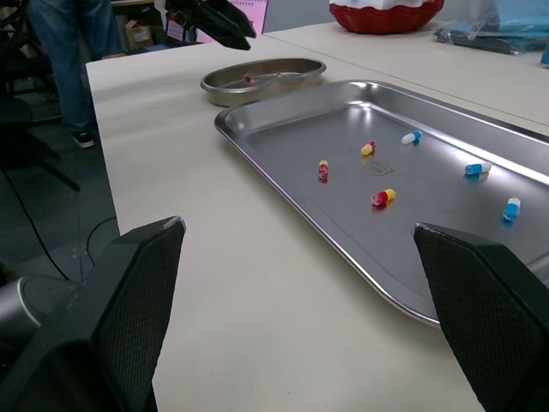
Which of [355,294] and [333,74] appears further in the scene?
[333,74]

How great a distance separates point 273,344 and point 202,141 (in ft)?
0.833

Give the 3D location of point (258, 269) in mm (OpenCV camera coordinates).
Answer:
(-10, 38, 204)

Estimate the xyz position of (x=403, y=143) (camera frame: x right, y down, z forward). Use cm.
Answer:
(12.6, -6.2, 32.6)

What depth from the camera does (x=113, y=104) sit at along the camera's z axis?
47.8cm

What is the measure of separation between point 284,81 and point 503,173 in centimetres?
26.7

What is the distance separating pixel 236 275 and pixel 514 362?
0.157 meters

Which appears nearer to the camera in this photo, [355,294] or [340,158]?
[355,294]

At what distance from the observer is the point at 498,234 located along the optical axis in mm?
216

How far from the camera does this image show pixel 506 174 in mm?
272

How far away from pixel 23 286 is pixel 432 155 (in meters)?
0.432

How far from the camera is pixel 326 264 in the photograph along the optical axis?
204 mm

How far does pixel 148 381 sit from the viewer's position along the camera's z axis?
0.072 m

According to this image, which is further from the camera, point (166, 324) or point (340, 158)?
point (340, 158)

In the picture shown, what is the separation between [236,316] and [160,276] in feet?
0.348

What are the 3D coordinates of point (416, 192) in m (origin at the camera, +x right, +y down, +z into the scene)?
(0.111, -0.012, 0.262)

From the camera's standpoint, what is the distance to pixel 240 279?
7.83 inches

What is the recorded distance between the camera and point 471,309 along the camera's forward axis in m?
0.074

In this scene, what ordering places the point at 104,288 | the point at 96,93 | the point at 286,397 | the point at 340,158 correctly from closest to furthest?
1. the point at 104,288
2. the point at 286,397
3. the point at 340,158
4. the point at 96,93

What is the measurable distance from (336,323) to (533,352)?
0.387 ft

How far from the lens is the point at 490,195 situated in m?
0.251

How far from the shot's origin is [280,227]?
0.772 feet

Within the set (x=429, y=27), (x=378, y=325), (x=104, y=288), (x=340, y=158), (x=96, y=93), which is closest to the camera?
(x=104, y=288)
